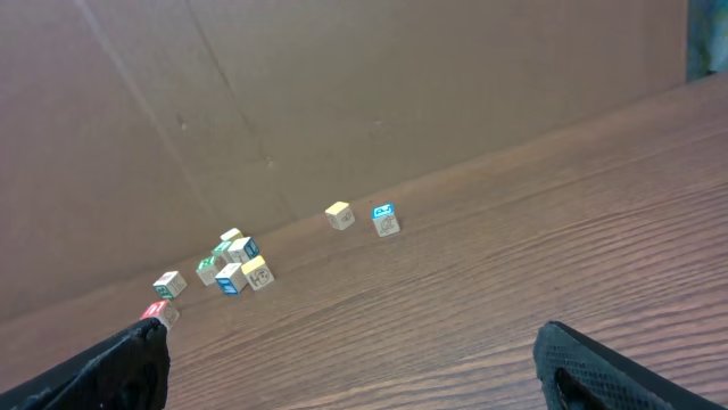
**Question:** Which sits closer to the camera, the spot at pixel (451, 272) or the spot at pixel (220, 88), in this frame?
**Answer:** the spot at pixel (451, 272)

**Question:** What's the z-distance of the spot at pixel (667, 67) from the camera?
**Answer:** 55.5 centimeters

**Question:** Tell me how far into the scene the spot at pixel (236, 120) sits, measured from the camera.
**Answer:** 59.1 centimeters

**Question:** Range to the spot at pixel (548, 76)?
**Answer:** 56.0 centimeters

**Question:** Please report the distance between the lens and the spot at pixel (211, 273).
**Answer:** 56.0 centimeters

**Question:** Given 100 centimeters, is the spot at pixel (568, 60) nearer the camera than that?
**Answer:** yes

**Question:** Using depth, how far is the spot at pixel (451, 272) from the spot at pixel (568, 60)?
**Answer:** 39.6 centimeters

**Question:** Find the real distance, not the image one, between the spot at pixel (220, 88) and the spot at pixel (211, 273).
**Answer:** 28.5 centimeters

